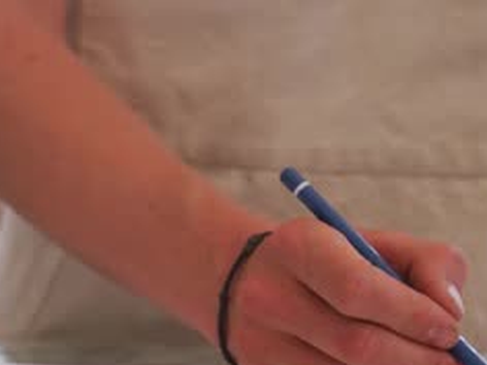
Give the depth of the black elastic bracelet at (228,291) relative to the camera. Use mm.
1034 millimeters.
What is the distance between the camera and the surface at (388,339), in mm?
Estimated at 951 millimeters.
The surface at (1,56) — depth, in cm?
It's about 116.3 centimeters away.
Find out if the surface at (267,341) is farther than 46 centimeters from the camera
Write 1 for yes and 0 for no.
1
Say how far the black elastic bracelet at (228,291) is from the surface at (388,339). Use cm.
Around 10.4 centimeters, point to point.
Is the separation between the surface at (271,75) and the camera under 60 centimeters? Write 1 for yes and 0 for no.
0
